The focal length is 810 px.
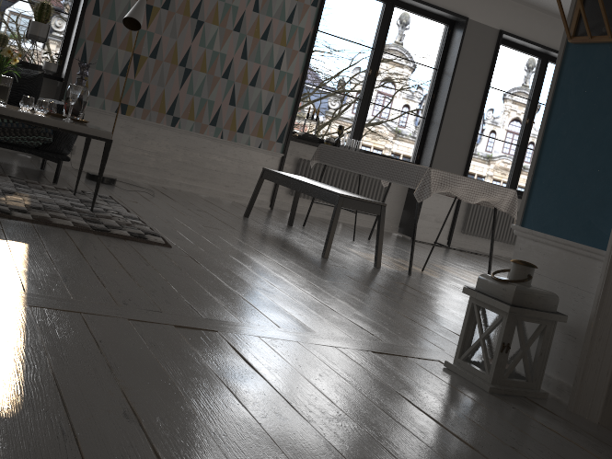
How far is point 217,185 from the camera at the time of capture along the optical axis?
327 inches

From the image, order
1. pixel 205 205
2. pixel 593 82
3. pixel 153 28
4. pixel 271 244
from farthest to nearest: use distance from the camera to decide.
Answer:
pixel 153 28 > pixel 205 205 > pixel 271 244 > pixel 593 82

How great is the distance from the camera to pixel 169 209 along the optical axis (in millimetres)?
6279

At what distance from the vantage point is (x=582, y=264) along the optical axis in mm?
3127

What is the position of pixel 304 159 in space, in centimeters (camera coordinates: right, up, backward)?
(-2, 77, -889)

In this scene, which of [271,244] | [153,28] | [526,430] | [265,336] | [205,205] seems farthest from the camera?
[153,28]

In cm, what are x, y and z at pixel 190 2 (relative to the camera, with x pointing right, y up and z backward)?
(-113, 222, -784)

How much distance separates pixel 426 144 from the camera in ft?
30.8

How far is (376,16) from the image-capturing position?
4259 cm

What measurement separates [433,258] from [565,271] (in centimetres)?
447

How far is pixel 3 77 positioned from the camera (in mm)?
4828

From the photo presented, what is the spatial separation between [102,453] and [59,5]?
37.7 metres

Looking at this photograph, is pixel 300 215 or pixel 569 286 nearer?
pixel 569 286

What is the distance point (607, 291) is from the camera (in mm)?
2942

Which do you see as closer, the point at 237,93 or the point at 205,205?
the point at 205,205

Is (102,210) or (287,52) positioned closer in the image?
(102,210)

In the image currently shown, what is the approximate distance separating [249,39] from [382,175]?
2.64m

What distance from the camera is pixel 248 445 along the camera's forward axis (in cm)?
192

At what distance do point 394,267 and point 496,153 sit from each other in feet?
140

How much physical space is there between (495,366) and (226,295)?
3.88 feet

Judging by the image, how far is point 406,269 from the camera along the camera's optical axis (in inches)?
245

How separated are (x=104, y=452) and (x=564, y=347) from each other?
6.59 ft

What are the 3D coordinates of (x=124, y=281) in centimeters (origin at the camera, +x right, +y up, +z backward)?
(-73, -20, -333)
